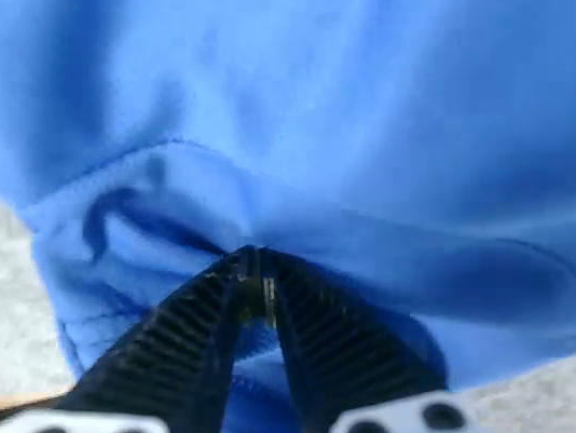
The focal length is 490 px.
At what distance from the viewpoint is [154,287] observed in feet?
0.418

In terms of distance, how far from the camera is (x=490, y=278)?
11.0cm

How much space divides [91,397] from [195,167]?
5.0cm

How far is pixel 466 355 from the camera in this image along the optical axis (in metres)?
0.126

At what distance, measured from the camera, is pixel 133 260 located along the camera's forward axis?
125mm

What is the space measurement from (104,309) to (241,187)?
5.4 centimetres

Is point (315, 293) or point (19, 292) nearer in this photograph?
point (315, 293)

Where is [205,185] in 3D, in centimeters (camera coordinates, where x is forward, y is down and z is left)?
(11.2, -0.7, 1.9)

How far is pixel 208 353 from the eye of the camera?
3.82 inches

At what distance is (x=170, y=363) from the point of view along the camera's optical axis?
0.305 ft

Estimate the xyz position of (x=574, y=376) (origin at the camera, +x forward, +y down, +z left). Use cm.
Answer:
(12.7, 4.1, -7.4)

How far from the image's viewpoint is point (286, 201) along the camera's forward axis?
10.9 centimetres

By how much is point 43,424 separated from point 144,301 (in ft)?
0.178

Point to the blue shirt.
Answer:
[371, 137]

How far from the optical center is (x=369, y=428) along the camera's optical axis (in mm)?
79

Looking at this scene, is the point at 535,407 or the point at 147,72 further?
the point at 535,407

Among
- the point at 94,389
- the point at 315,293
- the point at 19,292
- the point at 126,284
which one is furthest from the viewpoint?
the point at 19,292

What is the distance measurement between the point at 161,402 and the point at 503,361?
0.279 feet
